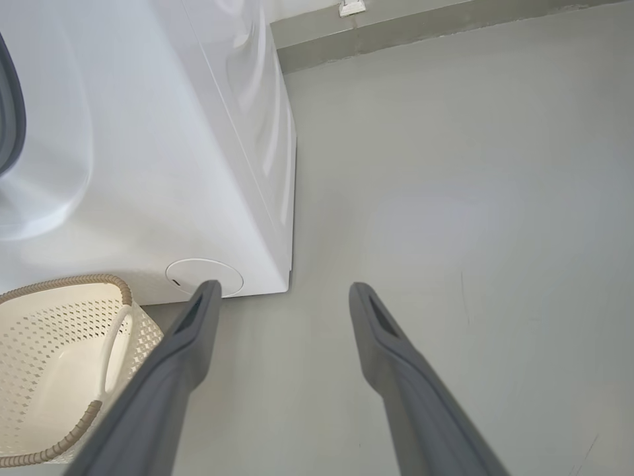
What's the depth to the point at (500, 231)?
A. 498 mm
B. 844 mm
A.
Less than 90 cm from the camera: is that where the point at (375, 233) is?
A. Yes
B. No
A.
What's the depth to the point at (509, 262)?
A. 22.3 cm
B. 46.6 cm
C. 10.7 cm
B.
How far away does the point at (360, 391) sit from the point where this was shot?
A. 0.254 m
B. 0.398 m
B.
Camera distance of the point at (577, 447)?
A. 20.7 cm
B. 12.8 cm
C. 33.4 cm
C.
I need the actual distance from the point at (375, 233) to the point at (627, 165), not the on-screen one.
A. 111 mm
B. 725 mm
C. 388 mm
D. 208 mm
C.
